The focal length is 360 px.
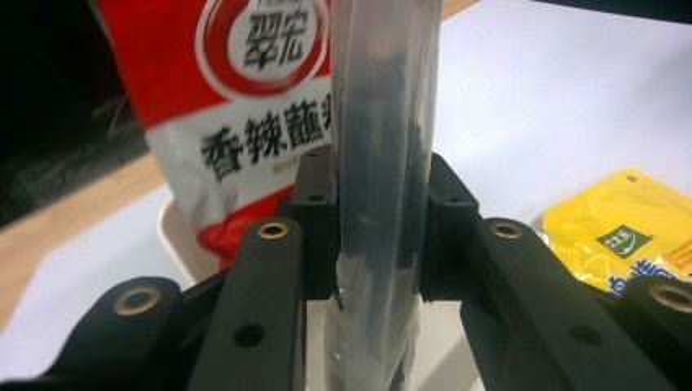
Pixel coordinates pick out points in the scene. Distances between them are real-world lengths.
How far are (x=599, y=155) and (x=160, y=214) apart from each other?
34.8cm

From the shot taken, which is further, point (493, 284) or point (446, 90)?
point (446, 90)

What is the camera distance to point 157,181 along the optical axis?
15.13 inches

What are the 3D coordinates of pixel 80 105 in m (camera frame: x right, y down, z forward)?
(-1.126, -0.386, 1.491)

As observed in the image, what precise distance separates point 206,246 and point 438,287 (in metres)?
0.139

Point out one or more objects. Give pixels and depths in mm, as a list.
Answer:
- red packet [237, 105]: 186 mm

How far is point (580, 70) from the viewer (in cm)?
40.8

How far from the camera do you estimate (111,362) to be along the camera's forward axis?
0.167 ft

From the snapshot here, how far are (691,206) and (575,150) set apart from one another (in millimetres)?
91

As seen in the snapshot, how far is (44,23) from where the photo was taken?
130.2cm

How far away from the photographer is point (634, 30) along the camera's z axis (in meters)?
0.462

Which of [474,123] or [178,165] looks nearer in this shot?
[178,165]

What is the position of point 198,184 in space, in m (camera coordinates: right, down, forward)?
(-0.074, -0.006, 0.177)

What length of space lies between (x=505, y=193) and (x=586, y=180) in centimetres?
6.9

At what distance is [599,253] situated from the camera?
0.230m

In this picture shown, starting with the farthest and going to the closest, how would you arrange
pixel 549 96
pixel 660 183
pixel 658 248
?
pixel 549 96 > pixel 660 183 > pixel 658 248

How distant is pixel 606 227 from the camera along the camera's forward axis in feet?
0.814

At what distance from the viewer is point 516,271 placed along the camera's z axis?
65 millimetres
